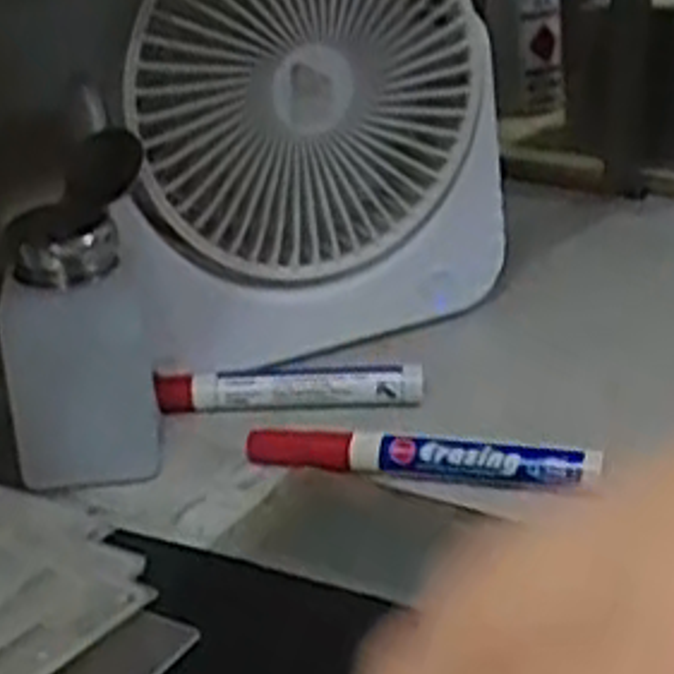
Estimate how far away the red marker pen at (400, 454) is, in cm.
51.5
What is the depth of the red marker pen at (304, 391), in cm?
56.9
